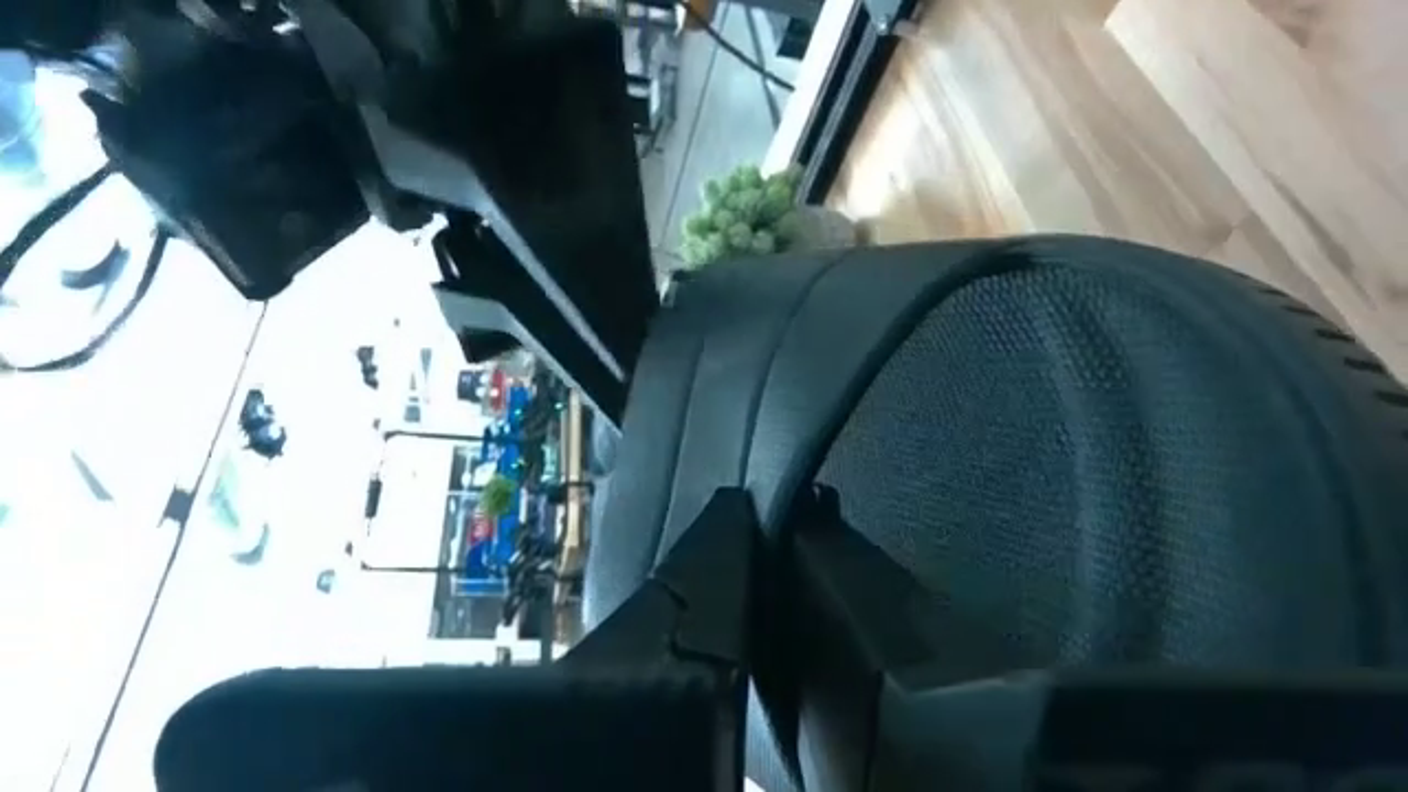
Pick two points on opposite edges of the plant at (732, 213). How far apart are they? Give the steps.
Real size ~ 9.2 cm
Endpoints: (685, 223), (795, 202)
Size in pixels = sqrt((795 - 685)**2 + (223 - 202)**2) = 112 px
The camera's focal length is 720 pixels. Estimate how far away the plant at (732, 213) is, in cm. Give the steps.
Distance from the camera = focal length * real size / size in pixels = 720 * 9.2 / 112 = 59.1 cm
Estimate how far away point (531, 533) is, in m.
3.795
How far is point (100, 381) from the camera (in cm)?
292.7
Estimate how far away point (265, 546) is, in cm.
372.1
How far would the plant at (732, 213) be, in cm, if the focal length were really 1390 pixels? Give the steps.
Distance from the camera = focal length * real size / size in pixels = 1390 * 9.2 / 112 = 114.2 cm
